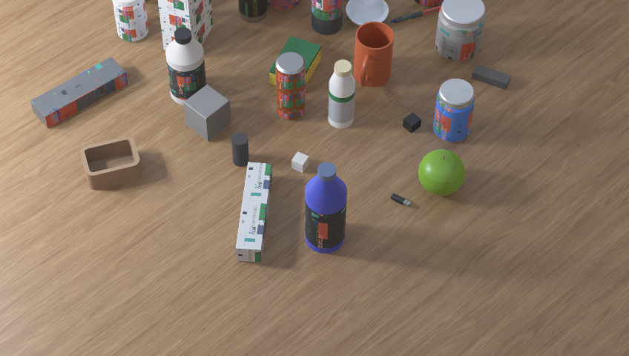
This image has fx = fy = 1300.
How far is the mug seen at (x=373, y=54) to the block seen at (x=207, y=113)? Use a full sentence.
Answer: From the mug seen at (x=373, y=54) to the block seen at (x=207, y=113) it is 0.32 m.
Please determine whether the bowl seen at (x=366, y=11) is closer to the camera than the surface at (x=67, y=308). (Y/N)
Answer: N
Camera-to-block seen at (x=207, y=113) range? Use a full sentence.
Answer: In camera coordinates, the block seen at (x=207, y=113) has a depth of 2.30 m.
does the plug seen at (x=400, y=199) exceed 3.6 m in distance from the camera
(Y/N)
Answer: N
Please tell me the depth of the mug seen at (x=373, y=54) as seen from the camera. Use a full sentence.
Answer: Seen from the camera, the mug seen at (x=373, y=54) lies at a depth of 2.36 m.
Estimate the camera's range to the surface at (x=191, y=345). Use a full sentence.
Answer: In this image, the depth of the surface at (x=191, y=345) is roughly 2.09 m.
